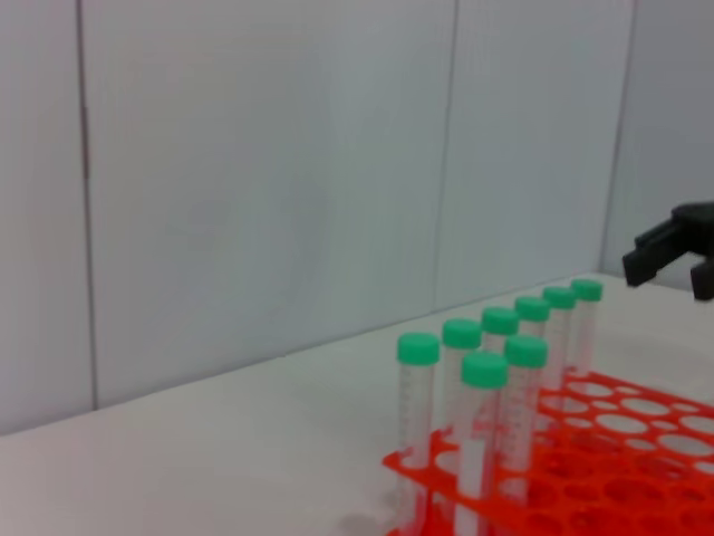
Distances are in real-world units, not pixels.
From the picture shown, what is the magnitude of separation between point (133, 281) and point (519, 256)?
51.7cm

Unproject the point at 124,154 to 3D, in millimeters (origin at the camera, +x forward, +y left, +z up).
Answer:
(492, 162, 84)

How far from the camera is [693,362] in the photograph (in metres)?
0.651

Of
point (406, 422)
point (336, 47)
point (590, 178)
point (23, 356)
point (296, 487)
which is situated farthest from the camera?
point (590, 178)

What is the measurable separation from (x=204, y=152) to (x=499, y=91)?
0.378 m

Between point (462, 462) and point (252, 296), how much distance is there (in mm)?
322

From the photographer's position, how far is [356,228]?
66.3 centimetres

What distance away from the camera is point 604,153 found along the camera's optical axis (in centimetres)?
95.1

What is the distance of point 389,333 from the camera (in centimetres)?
70.2

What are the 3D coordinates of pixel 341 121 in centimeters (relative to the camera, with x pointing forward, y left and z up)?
(62.1, 0.7, 13.7)

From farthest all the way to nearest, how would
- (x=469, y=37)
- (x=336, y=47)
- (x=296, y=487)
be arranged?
(x=469, y=37) → (x=336, y=47) → (x=296, y=487)

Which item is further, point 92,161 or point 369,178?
point 369,178

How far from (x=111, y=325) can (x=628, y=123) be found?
0.760 meters

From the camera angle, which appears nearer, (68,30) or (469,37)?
(68,30)

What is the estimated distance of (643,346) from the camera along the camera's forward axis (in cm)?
69.0

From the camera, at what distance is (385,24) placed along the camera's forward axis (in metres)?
0.630

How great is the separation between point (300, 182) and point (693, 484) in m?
0.389

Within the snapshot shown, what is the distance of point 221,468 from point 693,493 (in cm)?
26.8

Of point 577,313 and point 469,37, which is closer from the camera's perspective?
point 577,313

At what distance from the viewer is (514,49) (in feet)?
2.512

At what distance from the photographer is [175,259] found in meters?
0.538

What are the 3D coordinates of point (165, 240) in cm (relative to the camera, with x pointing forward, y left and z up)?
(52.8, 14.2, 2.4)

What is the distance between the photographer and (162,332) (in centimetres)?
54.4
